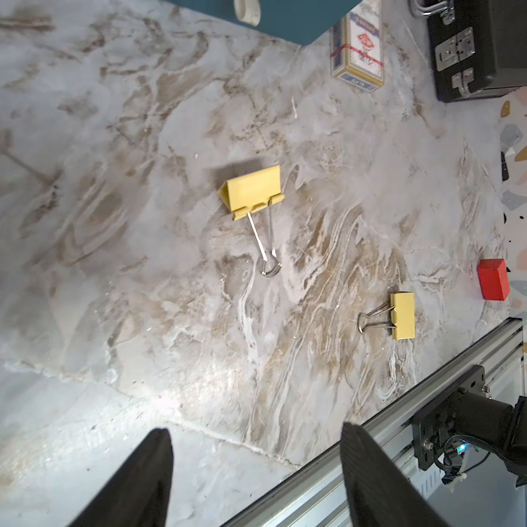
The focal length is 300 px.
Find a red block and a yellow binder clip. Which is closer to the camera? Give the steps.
Red block: pixel (492, 268), depth ≈ 47.0 cm
Yellow binder clip: pixel (401, 301), depth ≈ 34.0 cm
Comparison: 34.0 < 47.0
Closer to the camera: yellow binder clip
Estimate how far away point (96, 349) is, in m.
0.181
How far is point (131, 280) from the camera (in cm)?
19.1
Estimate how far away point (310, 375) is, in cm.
28.1
